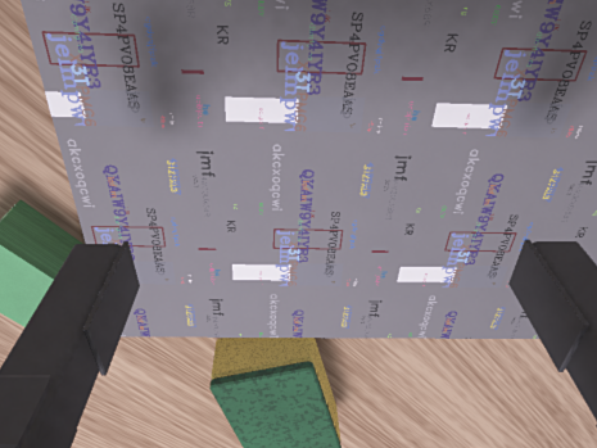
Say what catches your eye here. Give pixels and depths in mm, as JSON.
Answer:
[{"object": "book", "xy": [378, 107], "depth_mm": 158}, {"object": "block", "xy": [14, 263], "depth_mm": 194}, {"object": "sponge", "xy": [276, 397], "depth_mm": 243}]

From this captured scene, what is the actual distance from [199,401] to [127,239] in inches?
6.24

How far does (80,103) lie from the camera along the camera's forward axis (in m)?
0.15

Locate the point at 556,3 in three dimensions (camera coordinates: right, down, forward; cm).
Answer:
(7.8, -6.7, 14.2)

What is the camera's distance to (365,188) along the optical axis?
17.6 cm

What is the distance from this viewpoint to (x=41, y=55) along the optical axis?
14.4 centimetres

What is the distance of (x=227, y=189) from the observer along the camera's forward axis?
174 millimetres

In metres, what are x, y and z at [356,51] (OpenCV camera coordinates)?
(0.018, -0.054, 0.148)

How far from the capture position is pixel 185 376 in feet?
0.93

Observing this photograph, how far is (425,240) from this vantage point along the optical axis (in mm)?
191

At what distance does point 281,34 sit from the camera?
0.471 feet

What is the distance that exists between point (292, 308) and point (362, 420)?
15.3 cm

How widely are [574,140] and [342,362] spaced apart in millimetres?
178

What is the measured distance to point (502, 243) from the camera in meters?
0.19

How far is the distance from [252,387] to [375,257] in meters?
0.10
